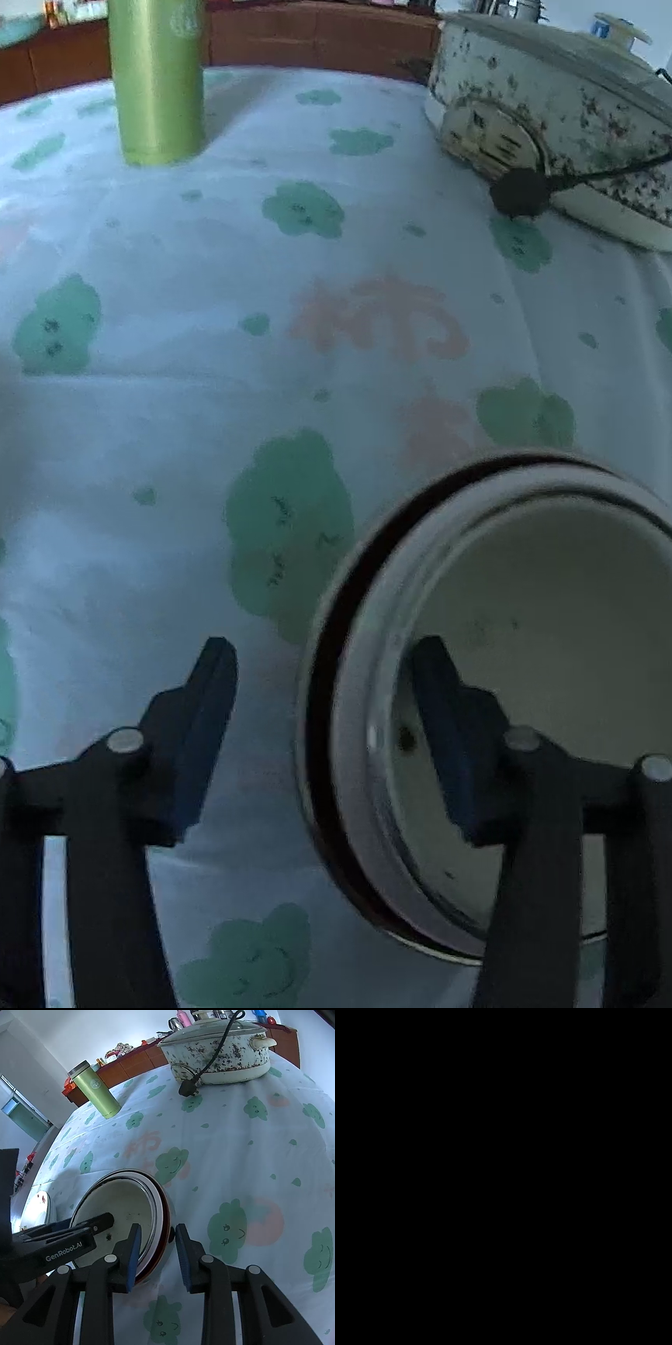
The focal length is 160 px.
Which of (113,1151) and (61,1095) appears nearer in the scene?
(113,1151)

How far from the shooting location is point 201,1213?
17.5 cm

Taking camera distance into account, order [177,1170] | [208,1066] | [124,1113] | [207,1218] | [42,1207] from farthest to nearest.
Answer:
[124,1113] > [42,1207] > [208,1066] > [177,1170] > [207,1218]

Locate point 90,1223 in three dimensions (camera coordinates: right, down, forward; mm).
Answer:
(-81, 48, 149)

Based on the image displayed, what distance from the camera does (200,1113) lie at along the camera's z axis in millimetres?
268

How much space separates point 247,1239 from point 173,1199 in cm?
10.1

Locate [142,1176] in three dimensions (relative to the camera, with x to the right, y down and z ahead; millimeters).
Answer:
(-24, -2, 150)

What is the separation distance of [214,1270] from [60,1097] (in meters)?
3.87

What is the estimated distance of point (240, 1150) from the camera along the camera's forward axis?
0.20 m

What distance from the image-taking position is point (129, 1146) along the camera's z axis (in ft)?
0.97

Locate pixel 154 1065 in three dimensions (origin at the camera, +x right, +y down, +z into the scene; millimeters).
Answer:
(-142, -1510, 1741)

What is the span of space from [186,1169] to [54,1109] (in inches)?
161.63

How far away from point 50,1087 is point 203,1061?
366.3cm

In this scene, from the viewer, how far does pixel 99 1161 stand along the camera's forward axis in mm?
313

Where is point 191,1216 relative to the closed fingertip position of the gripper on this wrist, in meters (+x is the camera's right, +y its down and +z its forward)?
(0.036, 0.000, 0.051)

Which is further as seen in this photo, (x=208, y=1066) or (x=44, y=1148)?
(x=44, y=1148)

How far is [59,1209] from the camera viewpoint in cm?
29.3

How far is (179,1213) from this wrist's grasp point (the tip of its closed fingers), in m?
0.06

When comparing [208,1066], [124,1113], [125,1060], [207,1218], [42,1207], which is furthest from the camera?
[125,1060]

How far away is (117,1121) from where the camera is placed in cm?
37.9

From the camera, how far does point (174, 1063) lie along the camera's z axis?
303mm

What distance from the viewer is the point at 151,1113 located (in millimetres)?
331

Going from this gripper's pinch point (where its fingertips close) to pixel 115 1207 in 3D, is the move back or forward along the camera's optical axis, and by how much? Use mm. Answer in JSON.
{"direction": "forward", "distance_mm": 50}

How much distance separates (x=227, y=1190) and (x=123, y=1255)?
140mm

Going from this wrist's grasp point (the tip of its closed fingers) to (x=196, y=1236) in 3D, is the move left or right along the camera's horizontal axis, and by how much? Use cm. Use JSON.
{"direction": "right", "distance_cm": 4.0}

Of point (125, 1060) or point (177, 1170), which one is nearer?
point (177, 1170)

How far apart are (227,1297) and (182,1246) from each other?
46 mm
